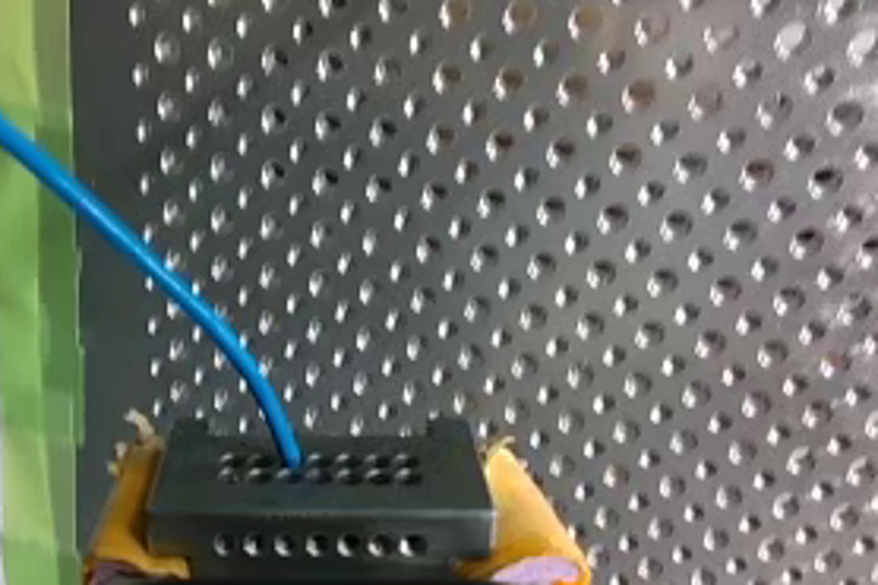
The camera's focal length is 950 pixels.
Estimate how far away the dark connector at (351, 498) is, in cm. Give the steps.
True size ≈ 4.1 cm
Endpoints: (150, 498), (487, 498)
Size in the image = 487 − 150 = 337 px
Depth = focal length × true size / size in the image = 950 × 4.1 / 337 = 11.6 cm
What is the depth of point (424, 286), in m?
0.351
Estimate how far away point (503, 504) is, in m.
0.120
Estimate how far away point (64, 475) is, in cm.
44.8
